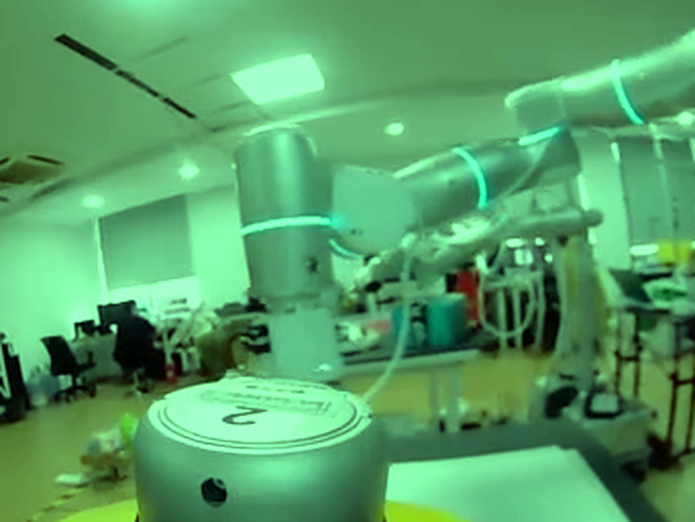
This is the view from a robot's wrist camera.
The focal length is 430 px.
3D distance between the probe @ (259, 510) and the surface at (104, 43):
2.76 m.
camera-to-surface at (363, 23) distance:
2.56 m.
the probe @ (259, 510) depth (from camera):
0.06 m.
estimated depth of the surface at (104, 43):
2.03 m.
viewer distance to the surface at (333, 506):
0.06 m.
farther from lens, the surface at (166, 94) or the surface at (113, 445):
The surface at (166, 94).
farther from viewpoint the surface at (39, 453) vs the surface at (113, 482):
The surface at (39, 453).
